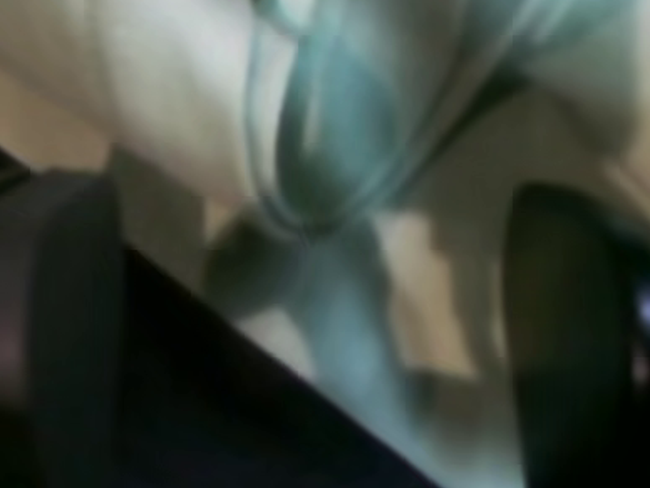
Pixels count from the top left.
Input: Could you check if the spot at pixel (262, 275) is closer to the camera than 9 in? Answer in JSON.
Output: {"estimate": true}
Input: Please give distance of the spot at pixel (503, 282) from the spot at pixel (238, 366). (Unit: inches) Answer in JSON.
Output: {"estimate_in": 1.9}
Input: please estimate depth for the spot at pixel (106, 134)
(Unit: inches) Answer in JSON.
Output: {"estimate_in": 5.4}
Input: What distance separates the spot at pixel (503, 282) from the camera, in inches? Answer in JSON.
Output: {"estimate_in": 4.7}
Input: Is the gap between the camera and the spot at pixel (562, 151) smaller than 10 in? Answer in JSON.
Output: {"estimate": true}
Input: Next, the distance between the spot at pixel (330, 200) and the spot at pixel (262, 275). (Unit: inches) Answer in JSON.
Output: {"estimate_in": 0.7}
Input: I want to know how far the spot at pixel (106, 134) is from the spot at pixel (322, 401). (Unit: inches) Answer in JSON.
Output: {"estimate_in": 2.1}
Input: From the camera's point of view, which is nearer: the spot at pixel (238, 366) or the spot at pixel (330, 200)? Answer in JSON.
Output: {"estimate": "spot at pixel (330, 200)"}
